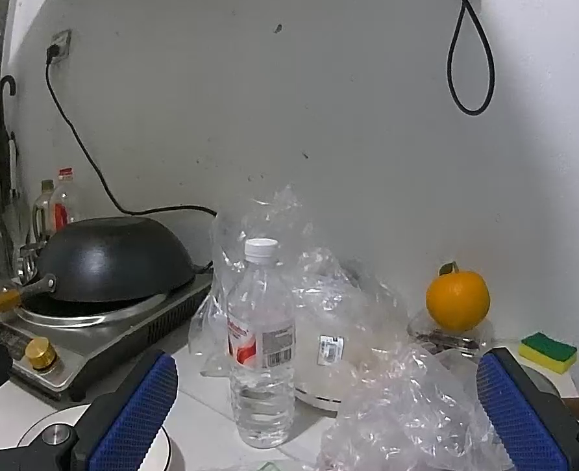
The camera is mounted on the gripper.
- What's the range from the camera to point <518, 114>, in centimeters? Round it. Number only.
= 53
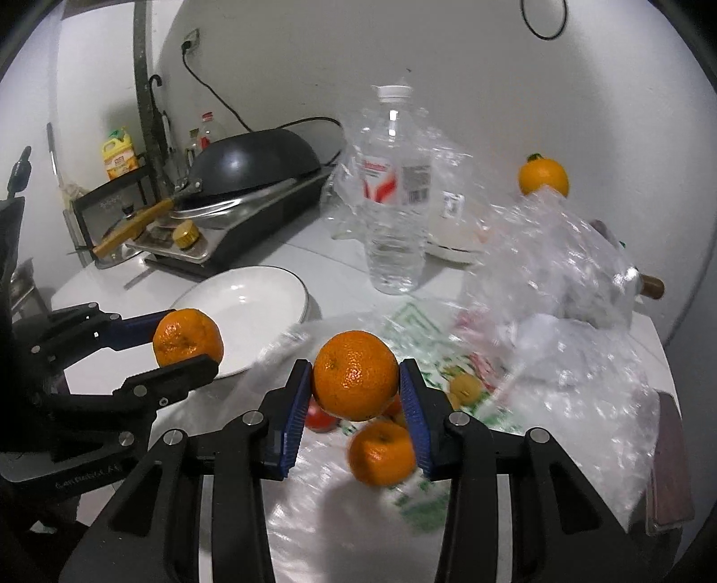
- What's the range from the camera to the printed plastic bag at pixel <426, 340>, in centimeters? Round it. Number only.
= 24
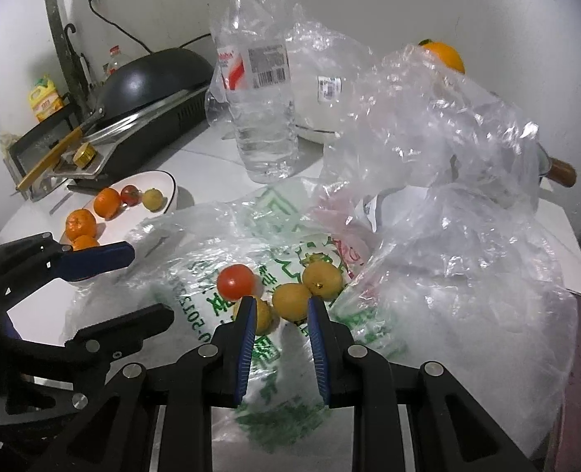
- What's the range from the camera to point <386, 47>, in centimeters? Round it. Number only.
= 37
